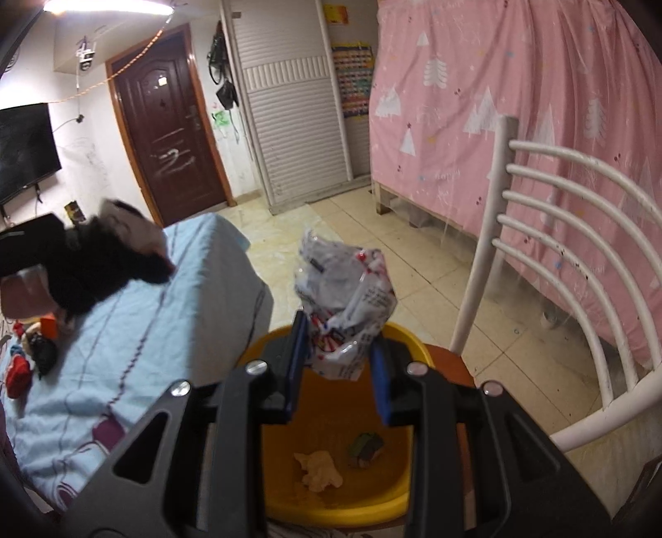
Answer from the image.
Suppose a laser rangefinder on the camera measures both. Which reflection returns later, the small dark green wrapper at pixel 366,447 or the crumpled plastic wrapper at pixel 346,290?
Answer: The small dark green wrapper
With focus locked on the crumpled plastic wrapper at pixel 346,290, does the small dark green wrapper at pixel 366,447 sit behind the focus or in front of the focus?
Answer: Behind the focus
